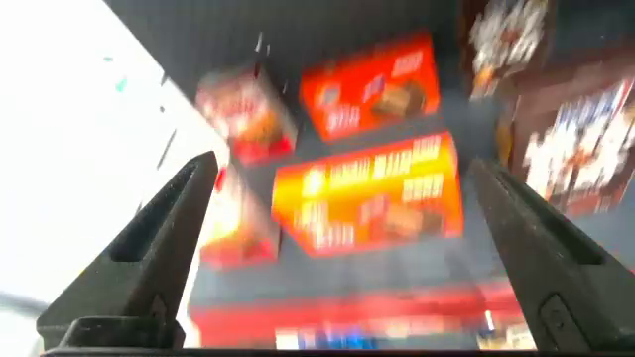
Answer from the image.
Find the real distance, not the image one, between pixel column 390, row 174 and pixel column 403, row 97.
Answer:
Around 196 mm, point to point.
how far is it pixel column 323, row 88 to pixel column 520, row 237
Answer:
I'd say 370 mm.
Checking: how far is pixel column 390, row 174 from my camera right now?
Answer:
Approximately 284 mm.
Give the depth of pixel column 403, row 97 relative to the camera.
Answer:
Roughly 440 mm.
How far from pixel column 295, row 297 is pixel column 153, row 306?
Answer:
Straight line: 304 mm.
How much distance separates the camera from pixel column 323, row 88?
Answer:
Approximately 430 mm.
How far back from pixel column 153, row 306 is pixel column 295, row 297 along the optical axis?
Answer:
Roughly 286 mm.
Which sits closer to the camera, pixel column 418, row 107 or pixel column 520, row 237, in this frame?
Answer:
Pixel column 520, row 237 is in front.
